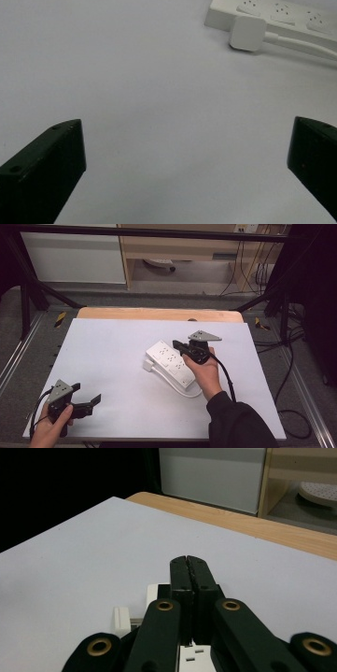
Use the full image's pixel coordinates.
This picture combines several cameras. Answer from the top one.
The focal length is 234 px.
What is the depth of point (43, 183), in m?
0.066
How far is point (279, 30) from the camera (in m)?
0.281
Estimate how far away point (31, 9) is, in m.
0.287
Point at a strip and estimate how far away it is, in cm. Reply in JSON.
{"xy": [300, 26], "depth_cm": 28.5}
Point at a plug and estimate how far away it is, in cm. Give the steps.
Pixel: (248, 34)
Opposite edges: (231, 30), (264, 37)
Span in the image = sqrt((264 - 231)^2 + (37 - 30)^2) = 34 px
Real span ≈ 3.8 cm
Depth = focal length * real span / span in the image = 234 * 3.8 / 34 = 26.2 cm
